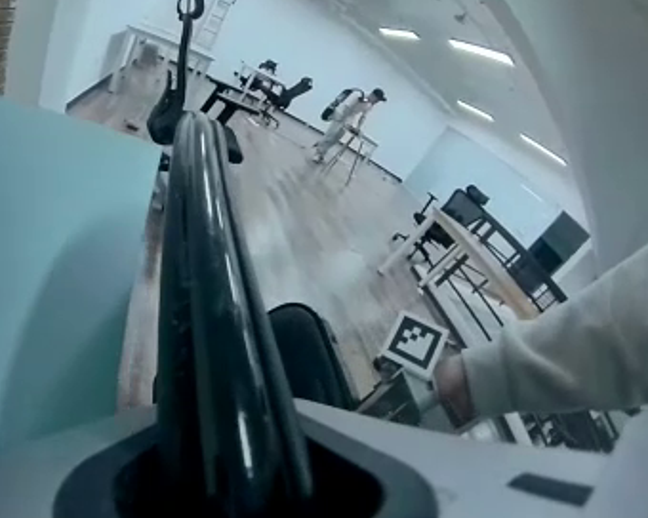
Of the spot at pixel (52, 147) and the spot at pixel (248, 157), which is a longer way from the camera?

the spot at pixel (248, 157)

Find the distance between the spot at pixel (271, 96) and the camera.

4.77 m

What's the z-distance of the spot at pixel (446, 324) from the camera?

2.86 m

I need to know: is the spot at pixel (117, 254) over 0.5 m from the camera? Write 1 for yes and 0 for no.

0

Nearer to camera: the spot at pixel (351, 99), or the spot at pixel (21, 199)?

the spot at pixel (21, 199)

distance the spot at pixel (117, 254) and the spot at pixel (271, 96)

5.45 m

